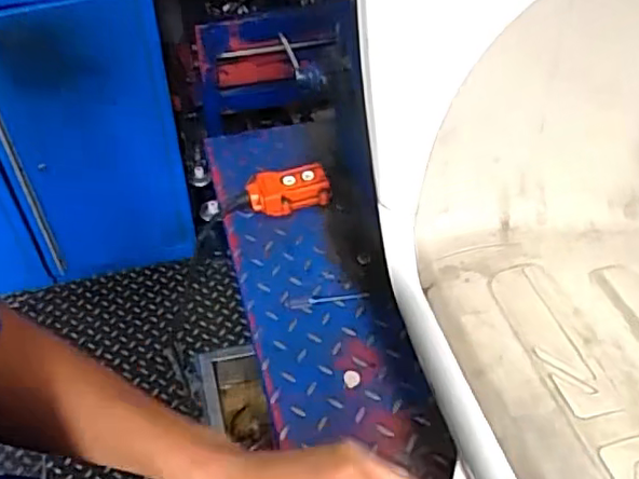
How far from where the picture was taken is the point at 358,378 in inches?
31.87

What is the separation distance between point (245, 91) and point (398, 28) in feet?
4.080

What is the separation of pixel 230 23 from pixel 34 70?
451mm

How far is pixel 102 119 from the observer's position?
1582 mm

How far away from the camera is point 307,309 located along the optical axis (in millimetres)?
890

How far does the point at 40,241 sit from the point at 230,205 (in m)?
0.943

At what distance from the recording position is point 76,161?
1.613 m

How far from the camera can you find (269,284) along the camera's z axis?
0.922 m

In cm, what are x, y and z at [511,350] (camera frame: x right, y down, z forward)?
(13.2, 7.6, 46.4)

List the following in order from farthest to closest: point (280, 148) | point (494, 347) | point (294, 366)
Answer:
point (280, 148) > point (294, 366) > point (494, 347)

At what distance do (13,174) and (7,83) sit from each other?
250mm

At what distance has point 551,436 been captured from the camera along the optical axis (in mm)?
411

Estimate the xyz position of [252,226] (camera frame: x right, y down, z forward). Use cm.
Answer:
(-10.1, -2.0, 98.2)

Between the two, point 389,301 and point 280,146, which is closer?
point 389,301

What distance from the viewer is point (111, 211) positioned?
1.794 meters

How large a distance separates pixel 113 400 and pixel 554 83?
384 mm

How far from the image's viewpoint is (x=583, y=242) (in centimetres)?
52.3

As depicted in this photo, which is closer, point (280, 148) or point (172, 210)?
point (280, 148)

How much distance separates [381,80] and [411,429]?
18.10 inches

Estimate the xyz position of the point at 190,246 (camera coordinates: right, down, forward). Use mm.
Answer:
(-392, 21, 1989)

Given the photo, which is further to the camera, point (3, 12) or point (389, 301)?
point (3, 12)

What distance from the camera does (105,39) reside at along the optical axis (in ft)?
4.665

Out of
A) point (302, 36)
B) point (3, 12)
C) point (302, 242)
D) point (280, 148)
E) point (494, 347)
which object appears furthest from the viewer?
point (302, 36)
